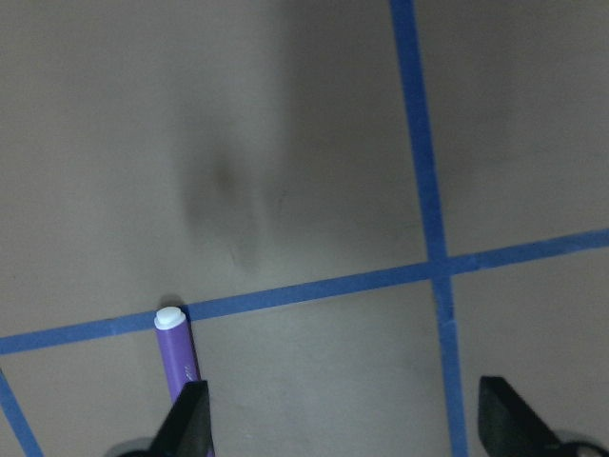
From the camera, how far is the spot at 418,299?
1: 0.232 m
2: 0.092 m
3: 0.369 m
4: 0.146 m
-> 1
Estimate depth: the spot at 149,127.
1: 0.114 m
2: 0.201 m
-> 2
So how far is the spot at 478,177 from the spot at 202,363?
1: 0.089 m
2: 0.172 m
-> 2
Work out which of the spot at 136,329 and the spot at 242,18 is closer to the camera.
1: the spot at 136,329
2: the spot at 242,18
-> 2
